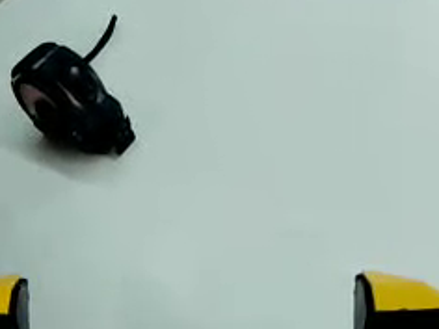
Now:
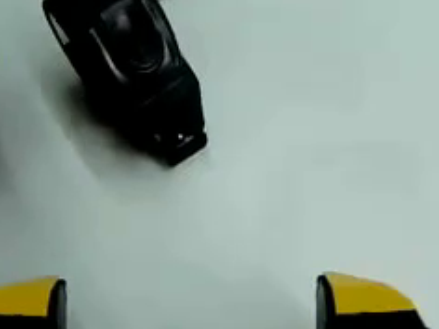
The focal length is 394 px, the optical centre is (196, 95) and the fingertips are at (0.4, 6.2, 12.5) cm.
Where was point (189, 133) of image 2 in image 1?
[124, 130]
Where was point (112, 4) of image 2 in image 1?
[67, 63]
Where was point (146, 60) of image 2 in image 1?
[90, 94]
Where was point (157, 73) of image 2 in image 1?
[96, 101]
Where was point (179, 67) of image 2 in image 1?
[106, 97]
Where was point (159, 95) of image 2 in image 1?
[101, 113]
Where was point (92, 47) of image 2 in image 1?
[60, 93]
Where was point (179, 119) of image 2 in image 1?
[116, 124]
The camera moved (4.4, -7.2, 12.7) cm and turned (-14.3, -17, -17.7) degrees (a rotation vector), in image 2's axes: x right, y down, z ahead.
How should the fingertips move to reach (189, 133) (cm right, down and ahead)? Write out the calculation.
Match in image 1: (124, 130)
Lens distortion: small
With the camera's turn undone = (124, 130) rotated by (14.3, 17, 17.7) degrees = (249, 26)
Parallax in y = 26 - 133 = -107 px
Pixels from centre = 26 - 95 = -69 px
Depth = (focal length * move down - pixels from centre * move ahead) / parallax = (394 * (-7.2) - (-69) * 12.7) / (-107) = (-2836.8 - (-876.3)) / (-107) = -1960.5 / (-107) = 18.3 cm
Right of the camera = (x - centre x) * depth / focal length = (189 - 196) * 18.3 / 394 = -0.3 cm
Down from the camera = (y - centre y) * depth / focal length = (133 - 95) * 18.3 / 394 = 1.8 cm
Offset = (right, down, depth) - fingertips = (-0.3, 1.8, 18.3) - (0.4, 6.2, 12.5) = (-0.7, -4.4, 5.8) cm
Between the fingers? no
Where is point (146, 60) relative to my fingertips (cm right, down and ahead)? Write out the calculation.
Match in image 1: (90, 94)
Lens distortion: small
With the camera's turn undone = (90, 94) rotated by (14.3, 17, 17.7) degrees = (227, -19)
Parallax in x = 227 - 146 = 81 px
Pixels from centre = 227 - 196 = 31 px
Depth = (focal length * move right - pixels from centre * move ahead) / parallax = (394 * 4.4 - 31 * 12.7) / 81 = (1733.6 - 393.7) / 81 = 1339.9 / 81 = 16.5 cm
Right of the camera = (x - centre x) * depth / focal length = (146 - 196) * 16.5 / 394 = -2.1 cm
Down from the camera = (y - centre y) * depth / focal length = (60 - 95) * 16.5 / 394 = -1.5 cm
Offset = (right, down, depth) - fingertips = (-2.1, -1.5, 16.5) - (0.4, 6.2, 12.5) = (-2.5, -7.7, 4.0) cm
Between the fingers? no
